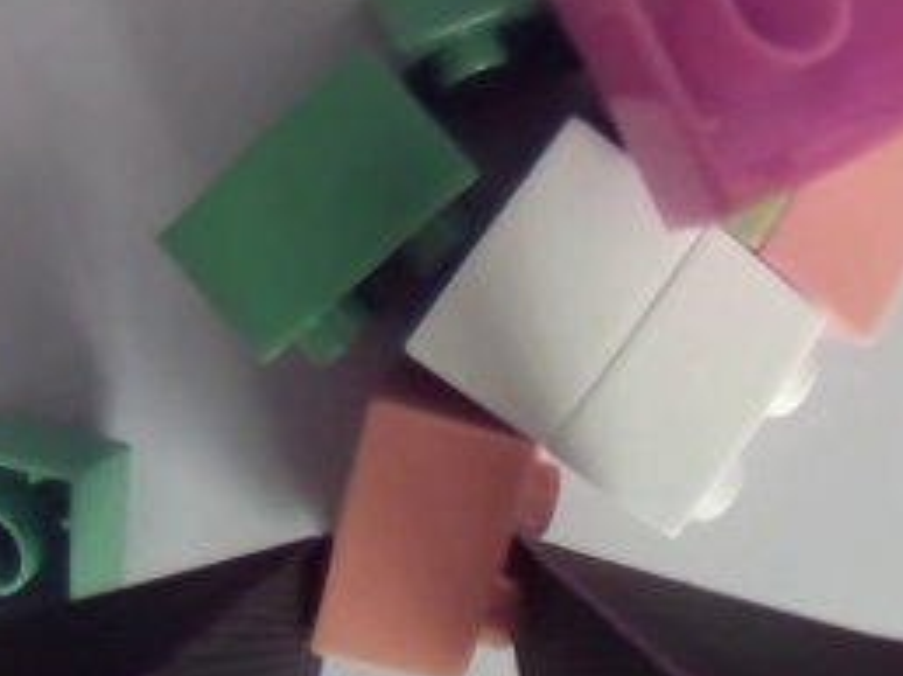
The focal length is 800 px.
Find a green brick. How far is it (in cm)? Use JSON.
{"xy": [348, 176], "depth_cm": 8.3}
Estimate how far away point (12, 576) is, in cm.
10.0
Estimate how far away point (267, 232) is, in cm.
8.4
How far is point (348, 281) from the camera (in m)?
0.084
